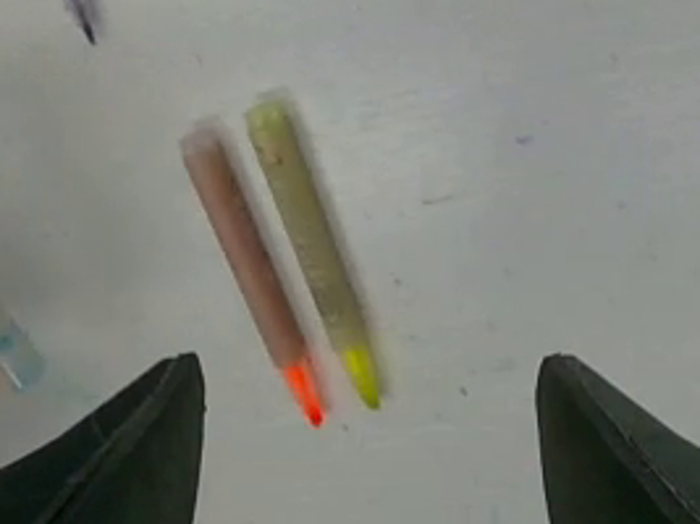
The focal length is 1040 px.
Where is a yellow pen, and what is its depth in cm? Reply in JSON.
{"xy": [271, 127], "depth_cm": 30.2}
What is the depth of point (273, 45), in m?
0.294
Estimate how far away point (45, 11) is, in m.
0.312
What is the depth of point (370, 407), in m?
0.333
